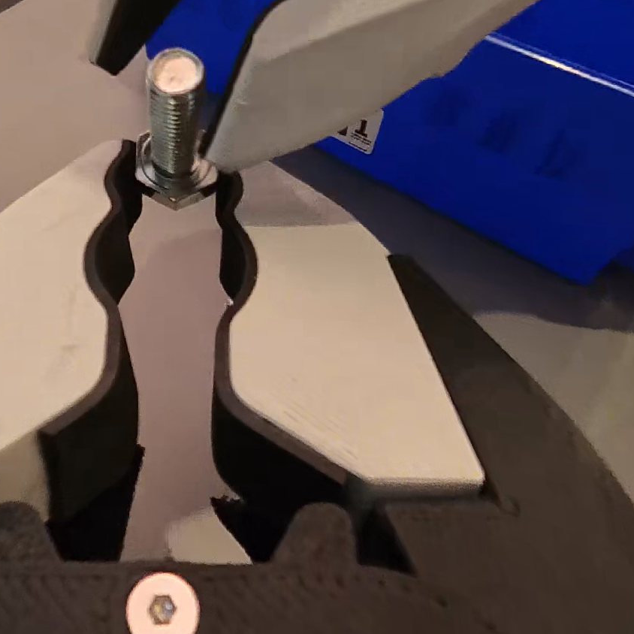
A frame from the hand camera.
The estimated depth of point (55, 496) from the camera is 7 centimetres.
Between point (331, 164) and point (529, 76), the one more in the foreground is point (529, 76).
The depth of point (547, 68) is 23 centimetres.
The camera is separated from point (486, 188) by 29 centimetres.
The distance between the lens and point (394, 520) is 7 centimetres.
The distance between the camera and point (246, 351) comes out to 8 centimetres.
The actual distance between point (394, 520) and point (486, 188) is close to 25 centimetres.
